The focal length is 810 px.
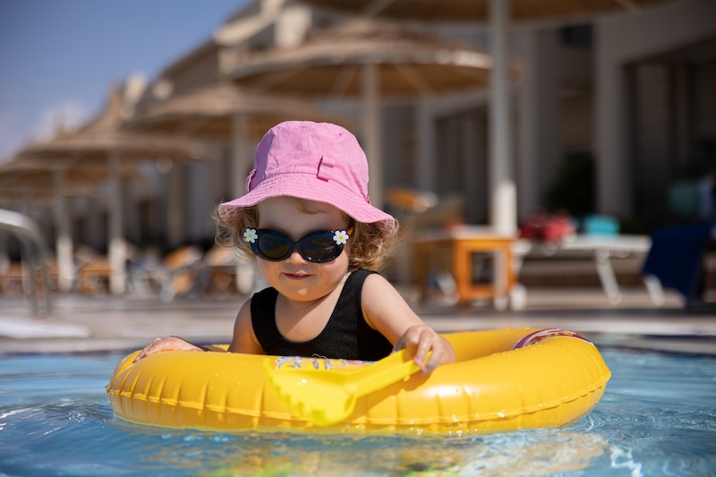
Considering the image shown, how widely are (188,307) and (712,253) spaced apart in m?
6.47

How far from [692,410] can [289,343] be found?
1244 mm

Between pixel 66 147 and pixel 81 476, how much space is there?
1365 cm

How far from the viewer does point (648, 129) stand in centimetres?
1545

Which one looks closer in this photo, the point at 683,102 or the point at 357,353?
the point at 357,353

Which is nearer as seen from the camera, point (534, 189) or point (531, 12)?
point (531, 12)

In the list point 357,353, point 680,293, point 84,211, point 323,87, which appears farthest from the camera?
point 84,211

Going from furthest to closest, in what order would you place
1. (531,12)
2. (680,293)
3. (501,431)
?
1. (531,12)
2. (680,293)
3. (501,431)

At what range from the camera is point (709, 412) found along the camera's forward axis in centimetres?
239

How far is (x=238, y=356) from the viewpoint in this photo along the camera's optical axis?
193 centimetres

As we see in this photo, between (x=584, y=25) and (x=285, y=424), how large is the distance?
1627 cm

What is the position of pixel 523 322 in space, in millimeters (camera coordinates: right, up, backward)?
(1033, -526, -5055)

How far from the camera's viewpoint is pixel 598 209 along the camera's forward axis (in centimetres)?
1430

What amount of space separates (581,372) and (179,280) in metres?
13.0

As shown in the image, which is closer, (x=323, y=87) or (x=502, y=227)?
(x=502, y=227)

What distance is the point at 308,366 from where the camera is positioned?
1828mm

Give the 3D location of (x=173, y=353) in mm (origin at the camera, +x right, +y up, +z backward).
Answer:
(-476, -297, -2080)

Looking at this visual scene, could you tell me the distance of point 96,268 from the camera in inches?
653

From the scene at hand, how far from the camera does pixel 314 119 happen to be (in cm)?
1070

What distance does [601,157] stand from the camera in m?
14.0

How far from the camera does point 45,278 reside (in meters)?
5.78

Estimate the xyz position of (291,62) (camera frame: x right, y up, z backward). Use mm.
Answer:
(-677, 1790, -8203)

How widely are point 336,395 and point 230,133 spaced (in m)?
12.6
